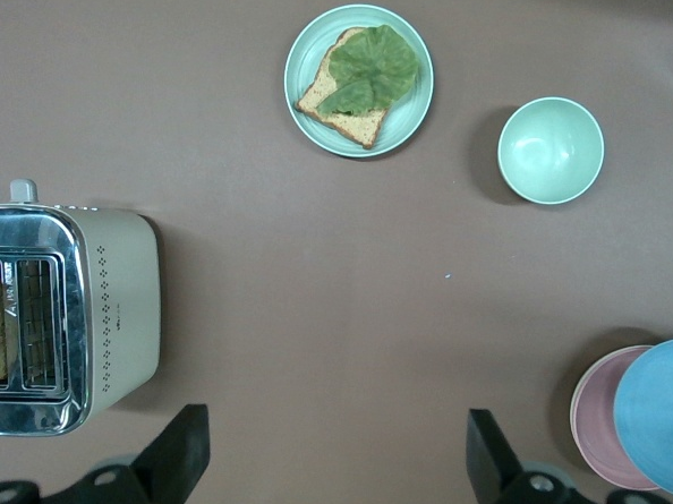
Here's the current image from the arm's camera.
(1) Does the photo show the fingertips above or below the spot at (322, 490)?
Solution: Above
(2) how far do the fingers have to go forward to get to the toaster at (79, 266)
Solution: 30 cm
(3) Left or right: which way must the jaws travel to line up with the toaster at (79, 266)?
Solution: Left
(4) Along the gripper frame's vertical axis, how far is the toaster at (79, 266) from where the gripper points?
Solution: 4 cm up
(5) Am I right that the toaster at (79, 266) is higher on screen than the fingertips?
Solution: Yes
